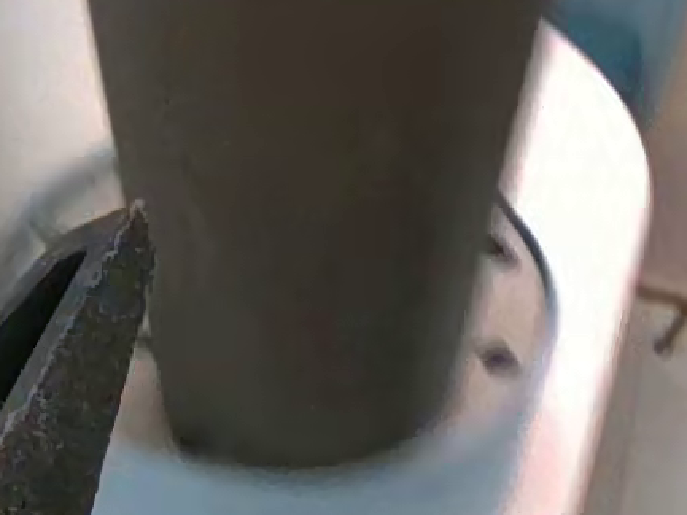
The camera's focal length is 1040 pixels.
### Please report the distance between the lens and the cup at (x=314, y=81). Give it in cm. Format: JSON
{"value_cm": 15.6}

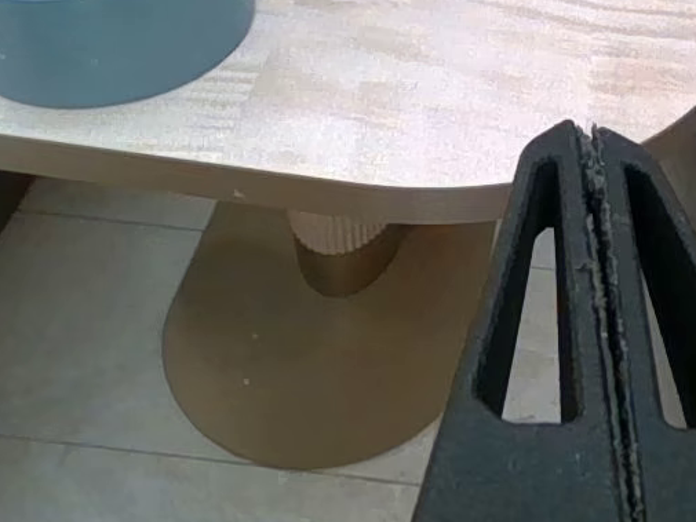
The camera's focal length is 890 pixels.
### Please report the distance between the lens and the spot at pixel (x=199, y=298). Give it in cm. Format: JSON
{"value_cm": 121.2}

